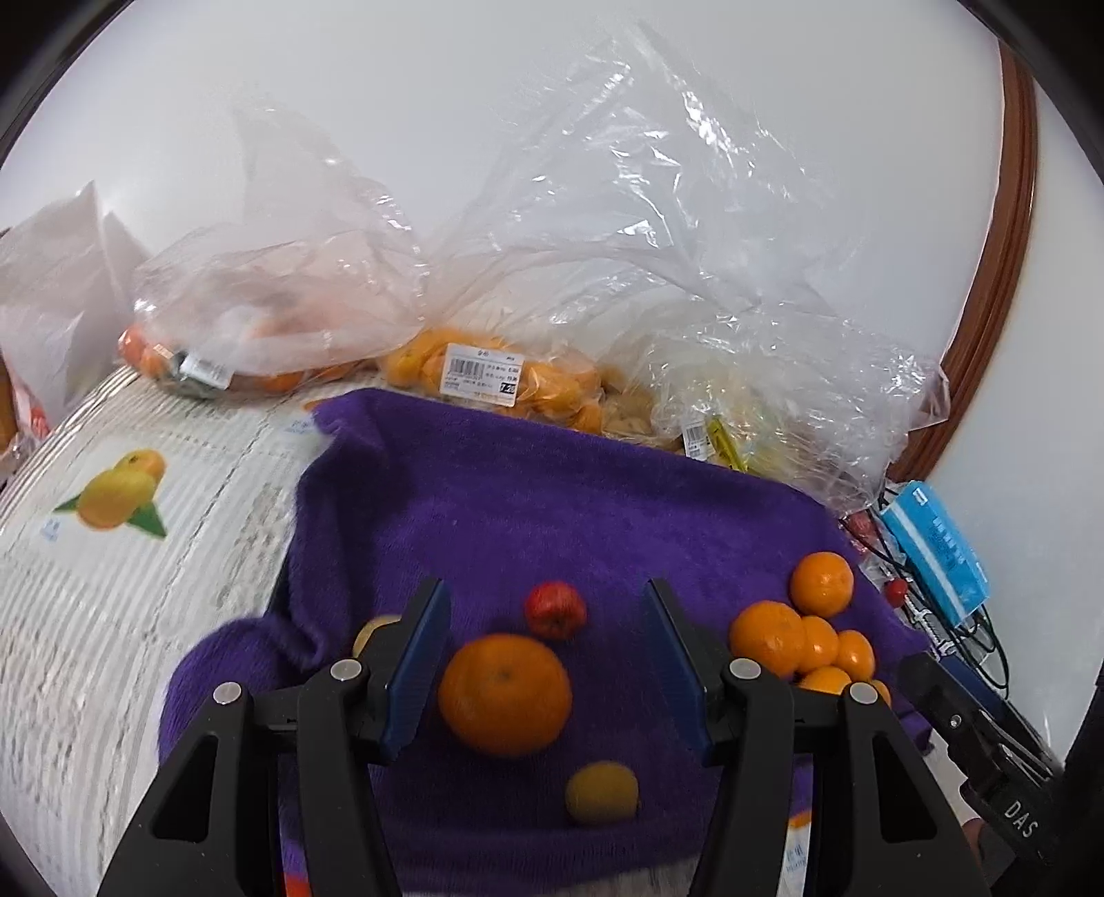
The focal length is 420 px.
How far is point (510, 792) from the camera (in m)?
0.114
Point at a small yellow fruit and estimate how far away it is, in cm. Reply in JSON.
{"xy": [604, 792], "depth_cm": 10.4}
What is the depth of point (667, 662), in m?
0.089
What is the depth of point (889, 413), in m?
0.164
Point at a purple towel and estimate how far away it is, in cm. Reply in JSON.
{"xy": [496, 506], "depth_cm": 22.4}
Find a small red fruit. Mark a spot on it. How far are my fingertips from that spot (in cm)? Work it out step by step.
Where the fingertips would meet: at (544, 590), depth ~ 13.1 cm
Small red fruit: at (553, 605), depth ~ 16.2 cm
Ahead = object depth - fingertip depth = 16.2 - 13.1 = 3.1 cm
Right of the fingertips ~ 0.4 cm
Down from the fingertips ~ 1.5 cm
Straight-line distance = sqrt(ahead**2 + right**2 + down**2) = sqrt(3.1**2 + 0.4**2 + 1.5**2) = 3.5 cm
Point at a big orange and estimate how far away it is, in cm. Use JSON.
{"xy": [504, 695], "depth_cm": 11.5}
